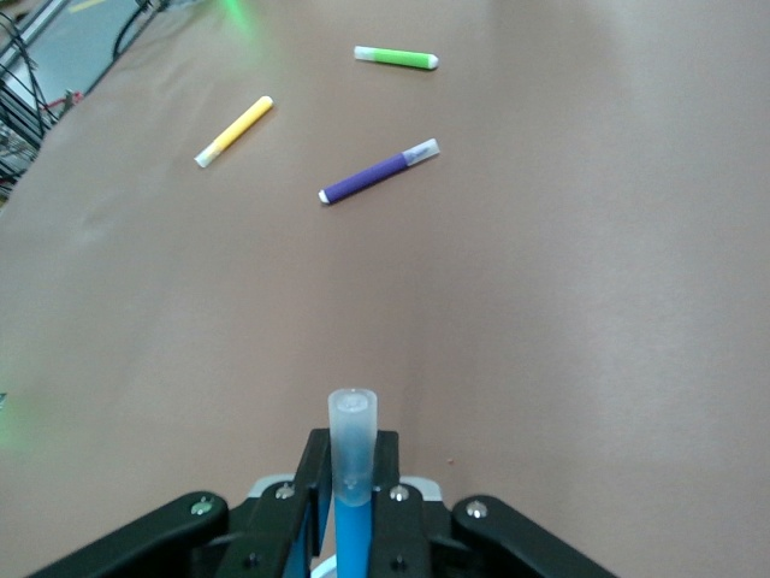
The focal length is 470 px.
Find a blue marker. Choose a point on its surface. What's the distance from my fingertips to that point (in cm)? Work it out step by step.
Where the fingertips would meet: at (357, 460), depth ≈ 16.4 cm
Blue marker: at (424, 151), depth ≈ 47.9 cm
Forward = object depth - fingertip depth = 47.9 - 16.4 = 31.5 cm
Right of the fingertips ≈ 4.8 cm
Down from the fingertips ≈ -20.4 cm
Distance = √(forward² + right² + down²) = √(31.5² + 4.8² + (-20.4)²) = 37.8 cm
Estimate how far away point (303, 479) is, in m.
0.127
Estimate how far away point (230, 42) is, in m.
0.795
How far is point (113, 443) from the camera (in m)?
0.420
